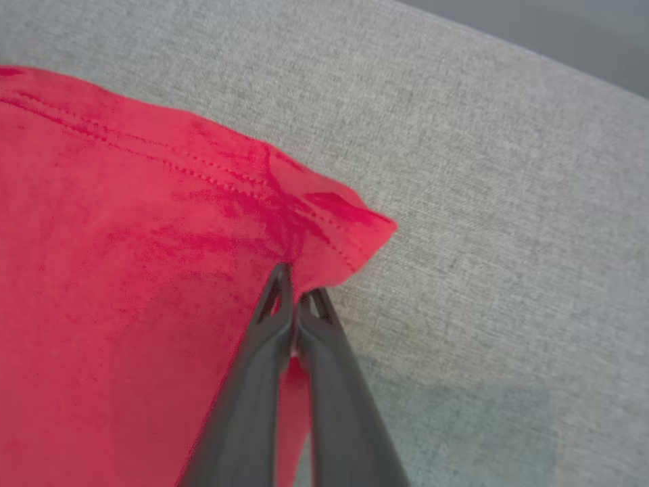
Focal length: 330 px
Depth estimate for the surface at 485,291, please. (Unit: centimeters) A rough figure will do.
I'd say 13 cm.
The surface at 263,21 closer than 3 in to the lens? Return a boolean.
false
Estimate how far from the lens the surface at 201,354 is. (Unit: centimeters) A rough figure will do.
I'd estimate 10 cm.
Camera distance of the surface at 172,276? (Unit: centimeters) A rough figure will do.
It's roughly 11 cm from the lens.
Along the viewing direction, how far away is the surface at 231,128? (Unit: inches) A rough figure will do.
The surface at 231,128 sits about 5 in away.
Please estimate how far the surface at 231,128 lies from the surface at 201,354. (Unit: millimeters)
Looks like 79 mm.
